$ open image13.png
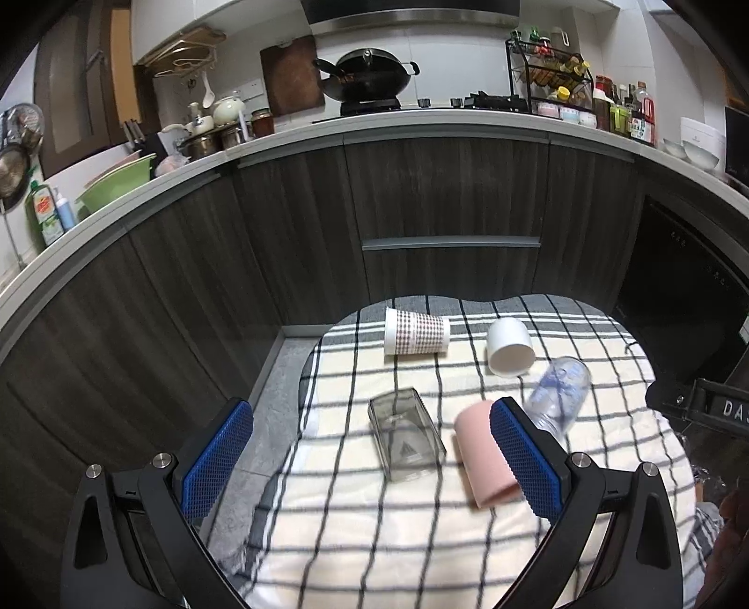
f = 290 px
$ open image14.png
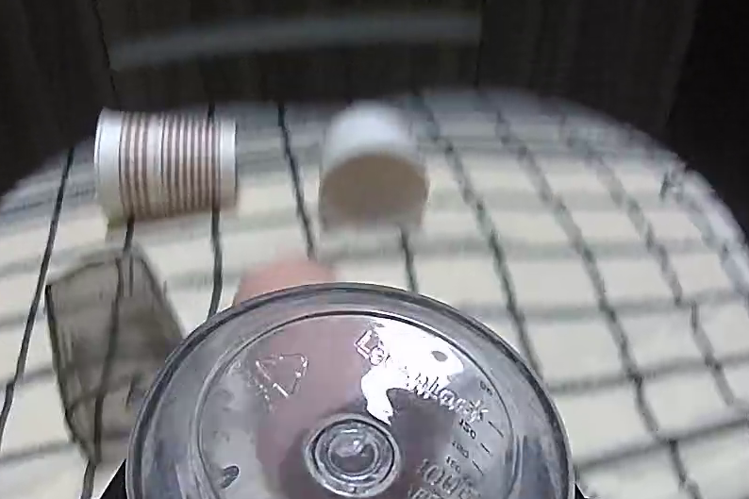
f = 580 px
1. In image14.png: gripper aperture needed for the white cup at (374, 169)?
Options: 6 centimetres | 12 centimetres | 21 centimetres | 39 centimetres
6 centimetres
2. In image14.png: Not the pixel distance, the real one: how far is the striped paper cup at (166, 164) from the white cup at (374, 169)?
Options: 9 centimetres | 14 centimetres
14 centimetres
